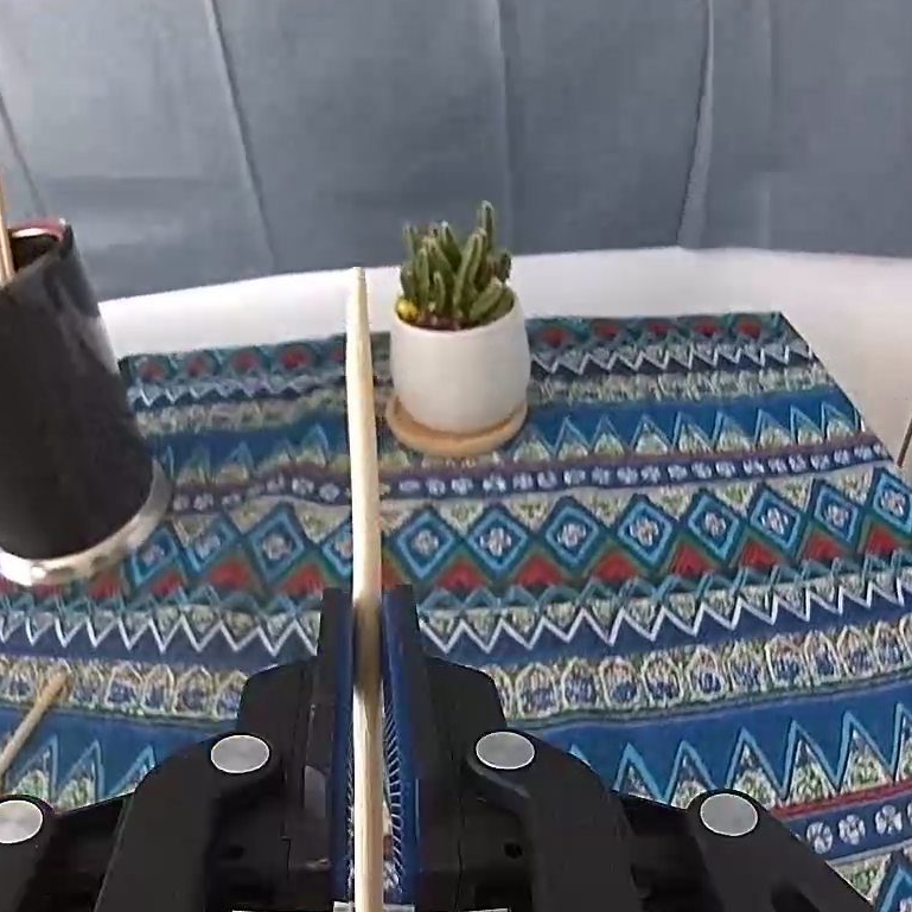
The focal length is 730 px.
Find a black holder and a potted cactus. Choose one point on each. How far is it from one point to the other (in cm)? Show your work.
Black holder: at (13, 371), depth ≈ 30.9 cm
Potted cactus: at (461, 355), depth ≈ 36.9 cm
Offset in the image plane ≈ 21.1 cm
Depth offset = 36.9 − 30.9 = 6.0 cm
Distance = √(offset in the image plane² + depth offset²) = √(21.1² + 6.0²) = 21.9 cm
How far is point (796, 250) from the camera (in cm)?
52.4
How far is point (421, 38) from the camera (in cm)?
47.4
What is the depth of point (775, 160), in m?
0.48
